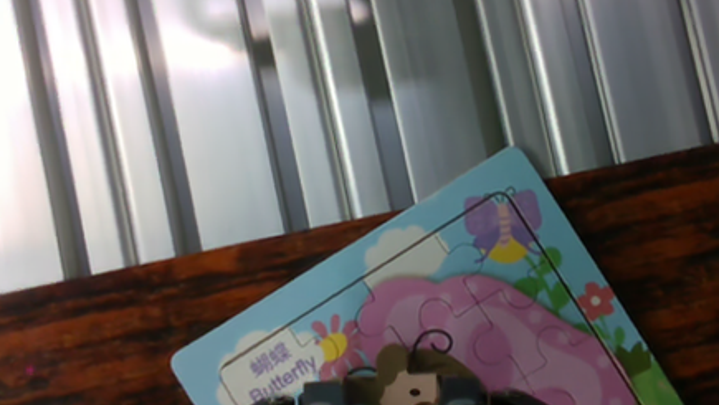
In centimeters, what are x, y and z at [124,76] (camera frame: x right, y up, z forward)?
(-8.7, 4.7, 28.2)

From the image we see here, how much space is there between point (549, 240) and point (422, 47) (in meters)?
0.087

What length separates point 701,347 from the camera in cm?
27.2

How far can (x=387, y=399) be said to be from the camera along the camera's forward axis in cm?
26.7

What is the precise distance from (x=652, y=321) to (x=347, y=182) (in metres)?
0.124

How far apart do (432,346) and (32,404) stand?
0.143 meters

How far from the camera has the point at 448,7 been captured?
11.04 inches

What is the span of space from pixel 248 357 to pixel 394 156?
90 millimetres

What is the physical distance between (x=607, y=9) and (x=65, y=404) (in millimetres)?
246

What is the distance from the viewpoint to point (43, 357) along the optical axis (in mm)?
276

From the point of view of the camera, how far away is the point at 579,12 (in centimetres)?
27.9

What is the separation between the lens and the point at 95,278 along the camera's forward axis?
0.277 m

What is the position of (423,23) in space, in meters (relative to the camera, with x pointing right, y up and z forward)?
(0.024, 0.068, 0.280)

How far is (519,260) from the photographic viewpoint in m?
0.269

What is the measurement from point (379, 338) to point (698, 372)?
11.9cm

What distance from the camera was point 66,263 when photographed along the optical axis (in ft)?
0.916

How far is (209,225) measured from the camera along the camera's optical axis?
0.915ft

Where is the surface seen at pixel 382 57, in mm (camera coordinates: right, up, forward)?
(9, 55, 280)
